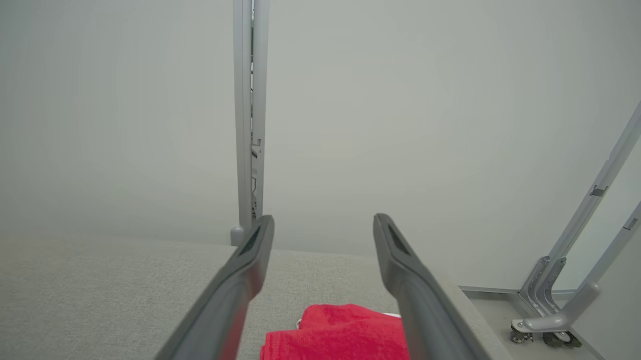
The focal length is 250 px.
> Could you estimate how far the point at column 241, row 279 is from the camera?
about 8 cm
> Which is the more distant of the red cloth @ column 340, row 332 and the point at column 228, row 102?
the point at column 228, row 102
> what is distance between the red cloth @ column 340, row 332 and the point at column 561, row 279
about 101 cm
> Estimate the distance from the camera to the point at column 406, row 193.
about 69 cm
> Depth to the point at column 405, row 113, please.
about 61 cm
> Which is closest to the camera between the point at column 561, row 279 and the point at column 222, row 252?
the point at column 222, row 252
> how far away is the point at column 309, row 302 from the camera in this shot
about 34 cm
